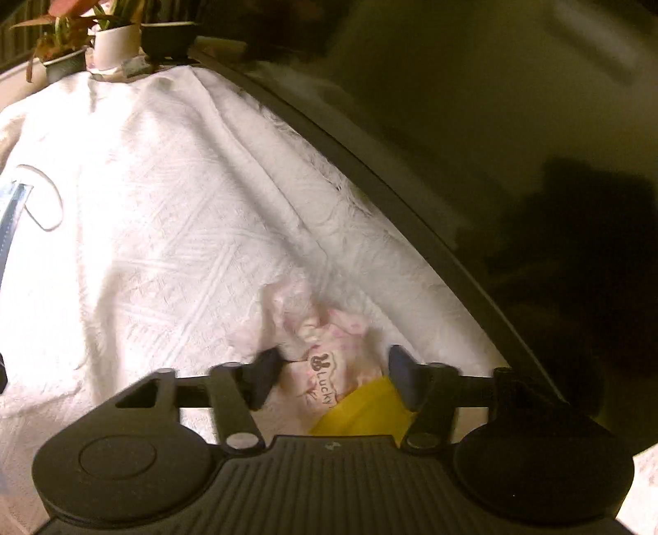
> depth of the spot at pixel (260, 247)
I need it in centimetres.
20.4 centimetres from the camera.
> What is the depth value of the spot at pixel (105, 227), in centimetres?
The spot at pixel (105, 227) sits about 19.8 centimetres away.
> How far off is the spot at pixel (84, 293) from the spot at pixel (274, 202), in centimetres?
Roughly 17.2 centimetres in a straight line.
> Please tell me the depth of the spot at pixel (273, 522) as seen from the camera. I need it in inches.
It's 1.4 inches away.
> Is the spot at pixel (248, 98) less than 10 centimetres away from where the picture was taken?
no
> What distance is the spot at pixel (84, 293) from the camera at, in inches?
6.7 inches from the camera.
